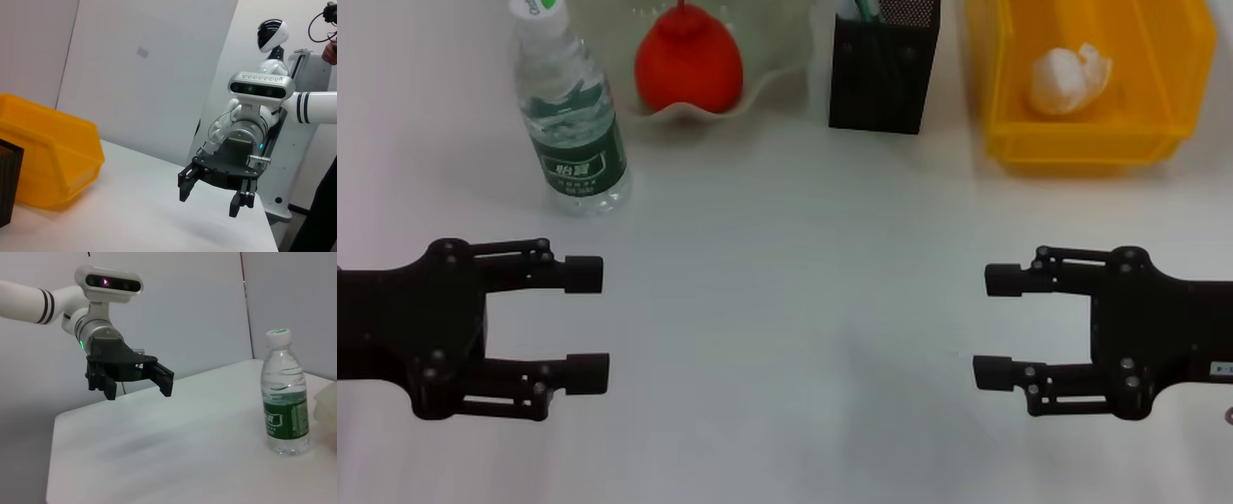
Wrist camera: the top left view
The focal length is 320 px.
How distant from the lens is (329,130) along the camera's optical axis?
277.4cm

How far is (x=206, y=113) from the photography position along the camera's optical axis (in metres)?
2.627

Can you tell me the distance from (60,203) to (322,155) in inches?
109.06

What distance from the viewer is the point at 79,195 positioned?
0.560 meters

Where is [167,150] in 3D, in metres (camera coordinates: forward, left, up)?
(0.914, -0.007, -0.067)

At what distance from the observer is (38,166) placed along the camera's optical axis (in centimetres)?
46.1

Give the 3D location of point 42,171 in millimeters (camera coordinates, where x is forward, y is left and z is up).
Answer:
(461, 175, -64)

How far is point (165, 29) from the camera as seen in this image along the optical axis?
2.780ft

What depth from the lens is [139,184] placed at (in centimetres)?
67.6

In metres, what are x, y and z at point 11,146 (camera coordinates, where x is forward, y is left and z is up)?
(0.413, 0.195, -0.025)

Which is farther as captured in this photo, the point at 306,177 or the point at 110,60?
the point at 306,177

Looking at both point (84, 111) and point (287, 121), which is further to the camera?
point (287, 121)

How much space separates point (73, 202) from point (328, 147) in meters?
2.755

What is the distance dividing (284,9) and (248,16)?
26.1 centimetres

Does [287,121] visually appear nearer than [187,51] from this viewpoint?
No

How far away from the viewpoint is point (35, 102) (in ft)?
2.632

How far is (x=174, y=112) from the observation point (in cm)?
89.1

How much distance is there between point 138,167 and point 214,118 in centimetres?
192.6

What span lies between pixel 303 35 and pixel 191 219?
7.382ft

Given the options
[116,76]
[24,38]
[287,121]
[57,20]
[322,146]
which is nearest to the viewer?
[24,38]

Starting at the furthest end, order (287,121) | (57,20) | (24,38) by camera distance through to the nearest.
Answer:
1. (287,121)
2. (57,20)
3. (24,38)

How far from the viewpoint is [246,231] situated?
616 mm

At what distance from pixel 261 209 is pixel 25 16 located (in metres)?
0.654
